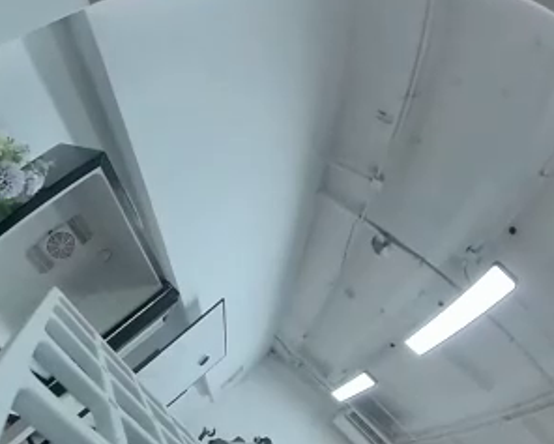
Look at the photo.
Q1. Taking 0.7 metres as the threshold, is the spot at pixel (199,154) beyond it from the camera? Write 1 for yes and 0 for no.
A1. 1

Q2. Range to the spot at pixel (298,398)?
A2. 387.4 centimetres

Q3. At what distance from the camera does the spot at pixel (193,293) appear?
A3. 159.6 centimetres

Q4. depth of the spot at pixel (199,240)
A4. 142.1 centimetres

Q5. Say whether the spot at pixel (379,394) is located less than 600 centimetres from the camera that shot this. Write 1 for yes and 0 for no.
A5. 1

